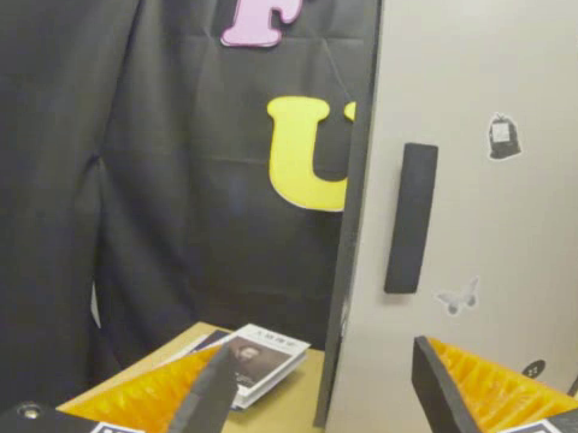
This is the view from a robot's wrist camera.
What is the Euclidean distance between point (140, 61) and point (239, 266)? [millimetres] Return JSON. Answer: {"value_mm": 784}
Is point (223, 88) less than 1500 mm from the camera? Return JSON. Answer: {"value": true}
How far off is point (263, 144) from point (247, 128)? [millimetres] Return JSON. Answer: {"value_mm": 75}
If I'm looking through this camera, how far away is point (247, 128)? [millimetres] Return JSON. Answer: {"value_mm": 1056}
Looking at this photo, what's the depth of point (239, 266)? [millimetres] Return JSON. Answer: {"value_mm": 1084}
